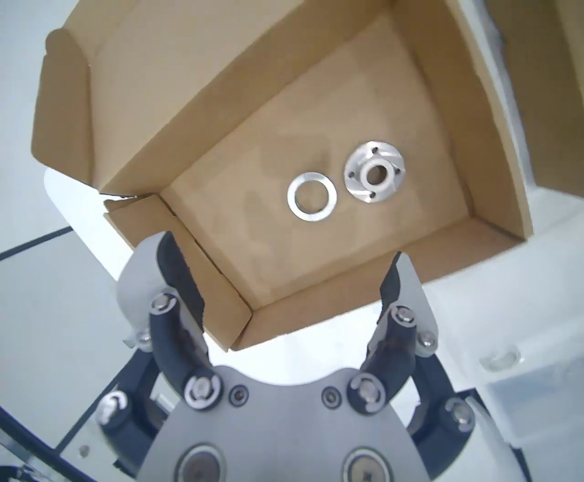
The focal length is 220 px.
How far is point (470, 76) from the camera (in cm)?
12.7
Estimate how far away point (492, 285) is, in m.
0.24
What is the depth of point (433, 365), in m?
0.08
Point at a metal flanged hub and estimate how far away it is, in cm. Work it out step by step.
Pixel: (376, 168)
Opposite edges: (353, 152), (395, 191)
Apparent span = sqrt((395 - 353)**2 + (191 - 152)**2) = 57 px
Actual span ~ 5.5 cm
Distance from the camera = focal length * actual span / apparent span = 220 * 5.5 / 57 = 21.2 cm
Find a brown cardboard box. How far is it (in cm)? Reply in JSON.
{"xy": [195, 109], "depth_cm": 17.0}
